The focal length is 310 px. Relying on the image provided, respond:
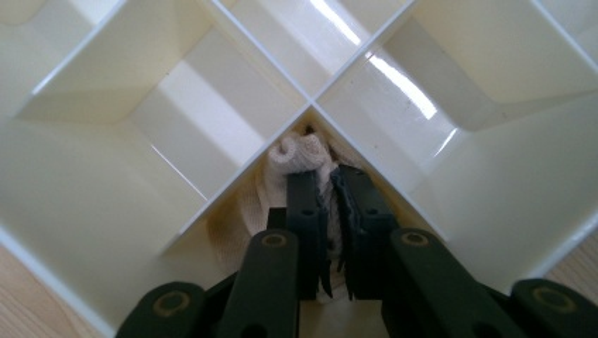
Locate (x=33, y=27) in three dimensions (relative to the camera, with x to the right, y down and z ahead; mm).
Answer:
(-114, -61, 131)

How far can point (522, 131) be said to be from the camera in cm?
10.6

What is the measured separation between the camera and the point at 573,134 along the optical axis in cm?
8.6

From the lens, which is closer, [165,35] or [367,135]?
[165,35]

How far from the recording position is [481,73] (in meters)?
0.125

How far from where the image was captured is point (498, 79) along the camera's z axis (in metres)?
0.120

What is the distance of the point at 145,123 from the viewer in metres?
0.134

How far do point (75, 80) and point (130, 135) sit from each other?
4.1cm

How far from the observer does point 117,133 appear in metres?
0.129

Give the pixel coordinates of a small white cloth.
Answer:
[296, 155]

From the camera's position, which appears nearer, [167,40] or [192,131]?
[167,40]

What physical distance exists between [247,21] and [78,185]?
0.299ft

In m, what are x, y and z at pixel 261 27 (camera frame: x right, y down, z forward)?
(-0.016, -0.061, 0.131)

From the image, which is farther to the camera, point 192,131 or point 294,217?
point 192,131

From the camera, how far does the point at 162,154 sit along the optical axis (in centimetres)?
13.5

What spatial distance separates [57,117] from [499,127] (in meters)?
0.160

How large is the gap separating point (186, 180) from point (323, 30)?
8.9cm

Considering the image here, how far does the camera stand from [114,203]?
3.67 inches
